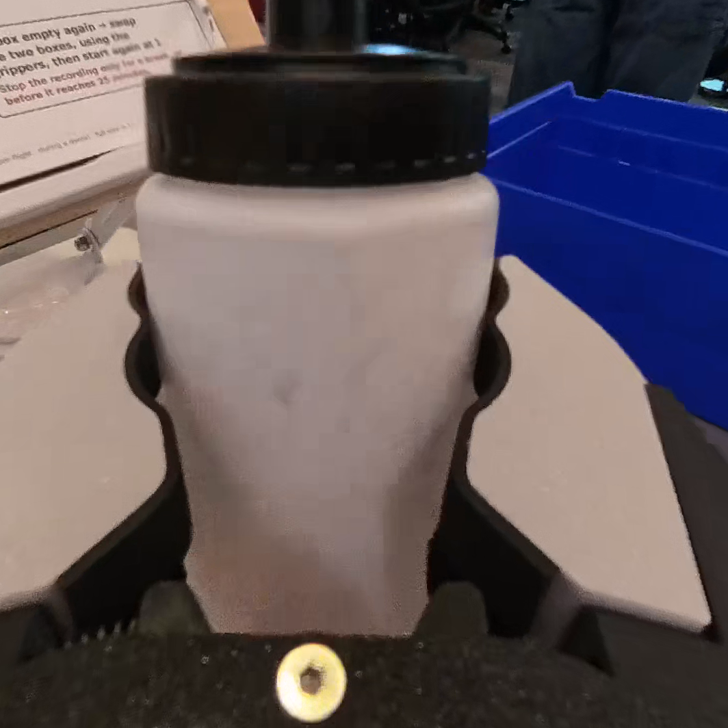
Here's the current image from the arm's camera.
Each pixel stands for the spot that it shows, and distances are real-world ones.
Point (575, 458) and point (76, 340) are 3.2 in apart.
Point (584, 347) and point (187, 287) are 2.7 in apart.
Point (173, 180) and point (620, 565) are 3.1 in apart.
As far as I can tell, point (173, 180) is 3.2 in from the camera.
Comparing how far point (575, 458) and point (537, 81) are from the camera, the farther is point (537, 81).
